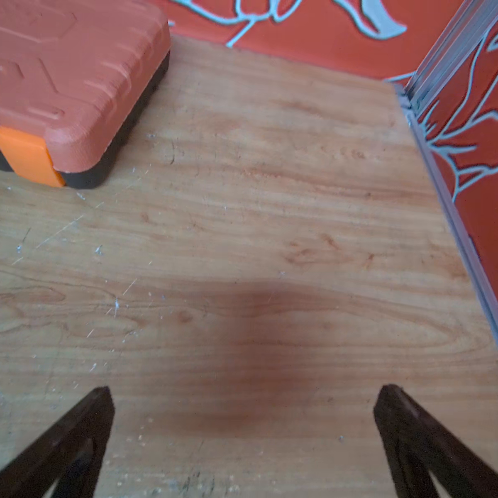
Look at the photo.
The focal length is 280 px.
Prompt: The shut orange toolbox near column 7, row 82 sits on which side of the fingers, left or right?
Response: left

Prompt: What is the forward (approach-axis) distance from the jaw tips to the shut orange toolbox near column 7, row 82?
Response: 15 cm

